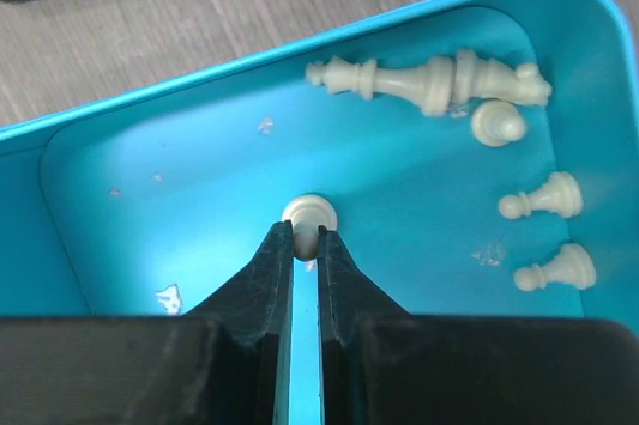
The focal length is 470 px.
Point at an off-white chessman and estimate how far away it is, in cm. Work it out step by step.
Pixel: (447, 79)
Edges: (327, 90), (541, 76)
Apparent size = sqrt((541 - 327)**2 + (90 - 76)**2) = 214 px
True size ~ 6.6 cm
Depth = focal length * true size / apparent size = 470 * 6.6 / 214 = 14.5 cm
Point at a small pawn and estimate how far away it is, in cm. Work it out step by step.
Pixel: (498, 123)
Edges: (490, 101), (505, 144)
Apparent size = sqrt((505 - 490)**2 + (144 - 101)**2) = 46 px
True size ~ 1.6 cm
Depth = focal length * true size / apparent size = 470 * 1.6 / 46 = 16.3 cm
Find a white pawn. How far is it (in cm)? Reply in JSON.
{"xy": [572, 267], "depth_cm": 15.7}
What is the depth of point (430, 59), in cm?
14.6
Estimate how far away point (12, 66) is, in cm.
16.9
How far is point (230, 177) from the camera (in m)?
0.171
